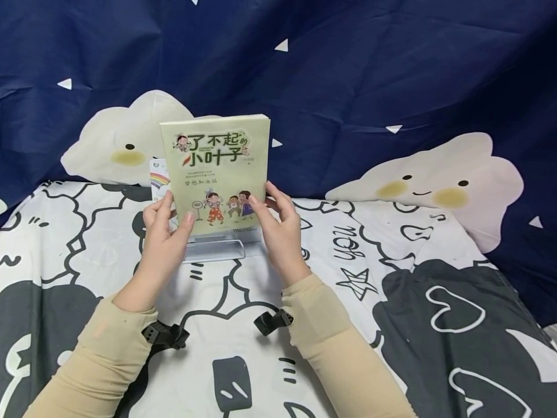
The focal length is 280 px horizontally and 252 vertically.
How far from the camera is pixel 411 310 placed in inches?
20.52

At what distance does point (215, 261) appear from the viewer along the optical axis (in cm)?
52.9

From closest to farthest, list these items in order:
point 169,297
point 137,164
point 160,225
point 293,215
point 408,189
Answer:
point 160,225, point 293,215, point 169,297, point 137,164, point 408,189

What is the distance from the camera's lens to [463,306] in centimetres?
54.7

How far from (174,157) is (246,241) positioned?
0.262 metres

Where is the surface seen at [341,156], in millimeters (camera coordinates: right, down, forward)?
(131, -122, 606)

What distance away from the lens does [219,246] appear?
55.5 cm

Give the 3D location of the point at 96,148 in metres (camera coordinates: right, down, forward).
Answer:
(-0.404, -0.150, 0.569)

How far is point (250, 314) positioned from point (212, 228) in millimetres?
172

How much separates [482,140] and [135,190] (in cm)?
77.5

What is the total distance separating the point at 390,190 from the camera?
73.1 centimetres

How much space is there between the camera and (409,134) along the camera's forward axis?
1.820 ft

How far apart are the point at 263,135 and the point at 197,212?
0.170m

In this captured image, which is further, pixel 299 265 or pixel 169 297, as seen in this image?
pixel 169 297

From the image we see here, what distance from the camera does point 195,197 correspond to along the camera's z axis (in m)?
0.421

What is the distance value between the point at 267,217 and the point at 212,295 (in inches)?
8.24

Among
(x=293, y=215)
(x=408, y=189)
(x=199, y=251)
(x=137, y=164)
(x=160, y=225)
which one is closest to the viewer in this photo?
(x=160, y=225)

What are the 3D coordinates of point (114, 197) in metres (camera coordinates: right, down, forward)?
(-0.394, -0.030, 0.621)

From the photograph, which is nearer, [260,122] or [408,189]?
[260,122]

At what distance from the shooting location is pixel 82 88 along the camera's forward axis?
474 millimetres

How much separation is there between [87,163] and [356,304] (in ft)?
2.185

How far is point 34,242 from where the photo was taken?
48.3 centimetres

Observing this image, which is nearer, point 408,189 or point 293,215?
point 293,215
